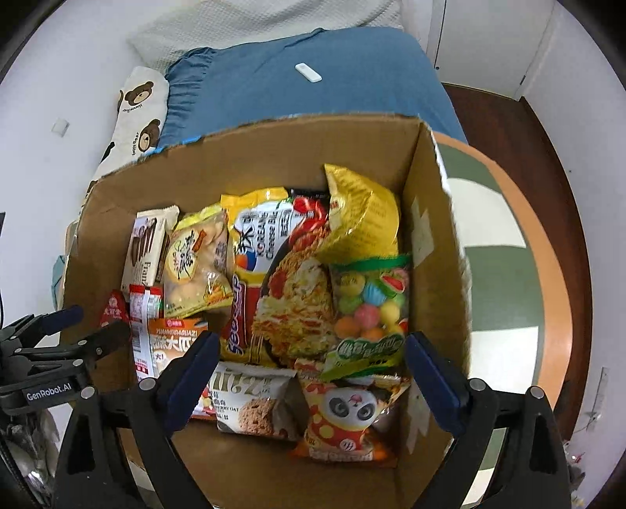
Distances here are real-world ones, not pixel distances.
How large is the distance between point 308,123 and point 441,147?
0.181 meters

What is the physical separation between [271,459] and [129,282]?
235 millimetres

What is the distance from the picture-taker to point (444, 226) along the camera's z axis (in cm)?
11.3

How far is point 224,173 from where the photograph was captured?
0.625ft

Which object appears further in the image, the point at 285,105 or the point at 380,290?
the point at 285,105

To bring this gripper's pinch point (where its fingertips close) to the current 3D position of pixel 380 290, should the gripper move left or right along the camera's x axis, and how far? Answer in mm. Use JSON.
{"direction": "right", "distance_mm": 45}

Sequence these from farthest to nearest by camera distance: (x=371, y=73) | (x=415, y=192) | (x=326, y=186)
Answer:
(x=371, y=73) → (x=326, y=186) → (x=415, y=192)

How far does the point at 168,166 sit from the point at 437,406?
0.804ft

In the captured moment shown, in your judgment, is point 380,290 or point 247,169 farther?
point 247,169

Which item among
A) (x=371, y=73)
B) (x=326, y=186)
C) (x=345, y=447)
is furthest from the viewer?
(x=371, y=73)

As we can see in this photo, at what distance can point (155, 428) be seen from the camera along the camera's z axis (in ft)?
0.148

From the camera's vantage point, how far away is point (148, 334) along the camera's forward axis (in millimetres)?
202

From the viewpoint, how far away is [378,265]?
165 mm

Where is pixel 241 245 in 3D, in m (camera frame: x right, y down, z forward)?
(-0.056, -0.016, 0.191)

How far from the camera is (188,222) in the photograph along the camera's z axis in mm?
236

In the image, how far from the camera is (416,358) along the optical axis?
9.4 cm

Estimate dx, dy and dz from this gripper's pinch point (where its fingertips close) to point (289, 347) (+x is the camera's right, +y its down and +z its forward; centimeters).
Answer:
(-1.7, 2.4, 4.2)

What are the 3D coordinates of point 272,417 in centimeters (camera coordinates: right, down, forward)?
(-2.8, 11.0, 14.8)

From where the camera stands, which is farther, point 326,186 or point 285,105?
point 285,105

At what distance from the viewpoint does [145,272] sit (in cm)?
21.8

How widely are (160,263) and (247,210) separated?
0.377ft

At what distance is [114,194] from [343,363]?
29.6 cm

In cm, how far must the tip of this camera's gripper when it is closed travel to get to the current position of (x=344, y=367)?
4.4

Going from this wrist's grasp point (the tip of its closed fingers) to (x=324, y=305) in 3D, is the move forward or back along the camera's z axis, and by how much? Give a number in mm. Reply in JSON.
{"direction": "forward", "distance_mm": 44}

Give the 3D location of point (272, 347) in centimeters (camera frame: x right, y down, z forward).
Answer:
(-2.8, 6.1, 17.3)

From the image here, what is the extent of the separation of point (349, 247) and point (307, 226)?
0.046 meters

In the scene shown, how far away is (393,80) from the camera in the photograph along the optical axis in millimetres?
639
